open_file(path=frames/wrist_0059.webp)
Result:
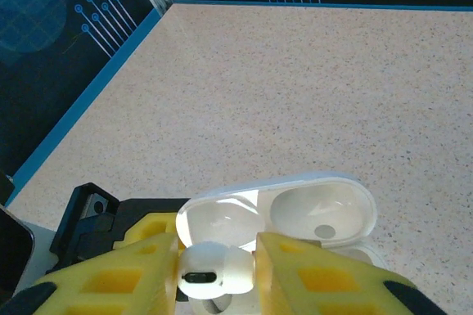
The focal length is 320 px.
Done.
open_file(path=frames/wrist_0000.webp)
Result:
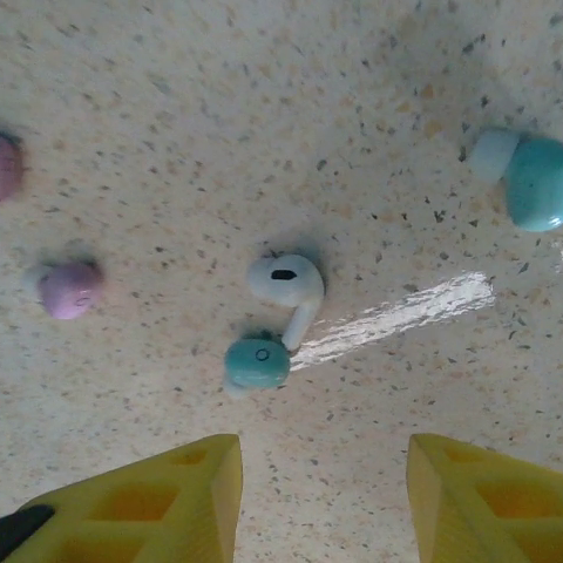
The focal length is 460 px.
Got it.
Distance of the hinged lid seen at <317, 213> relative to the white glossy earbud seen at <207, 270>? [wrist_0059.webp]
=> 33 mm
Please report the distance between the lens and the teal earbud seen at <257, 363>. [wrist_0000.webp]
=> 143 mm
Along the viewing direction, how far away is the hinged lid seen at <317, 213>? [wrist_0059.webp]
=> 87 mm
